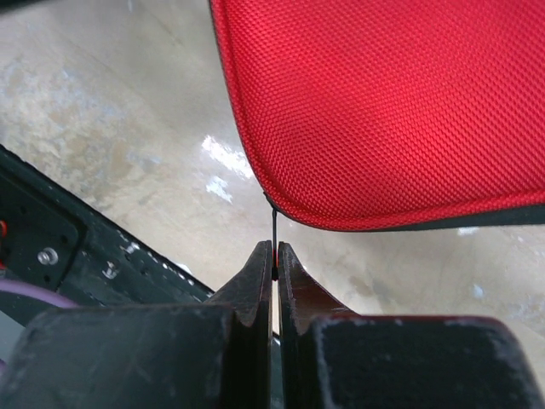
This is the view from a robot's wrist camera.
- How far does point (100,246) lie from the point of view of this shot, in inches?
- Roughly 10.2 in from the viewpoint.
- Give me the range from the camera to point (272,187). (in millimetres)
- Point (272,187) sits about 146 mm away.
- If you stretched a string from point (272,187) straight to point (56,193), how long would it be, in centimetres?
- approx 20.5 cm
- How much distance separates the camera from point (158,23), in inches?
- Roughly 8.6 in.
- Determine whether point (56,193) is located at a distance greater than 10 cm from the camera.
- yes
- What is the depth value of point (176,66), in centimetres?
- 22.2 cm from the camera.
